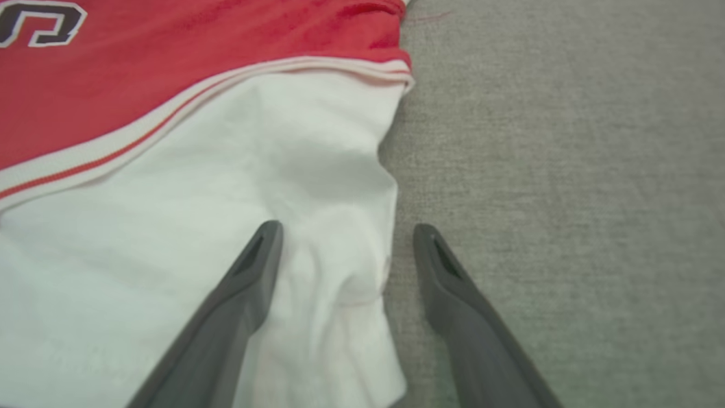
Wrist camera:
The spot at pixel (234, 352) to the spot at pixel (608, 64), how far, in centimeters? 16.4
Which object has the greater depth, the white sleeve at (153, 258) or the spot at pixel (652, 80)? spot at pixel (652, 80)
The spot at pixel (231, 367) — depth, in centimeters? 6.7
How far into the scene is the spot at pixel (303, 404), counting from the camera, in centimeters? 7.8
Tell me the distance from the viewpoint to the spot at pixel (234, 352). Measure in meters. 0.069
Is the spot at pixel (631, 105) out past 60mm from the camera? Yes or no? yes
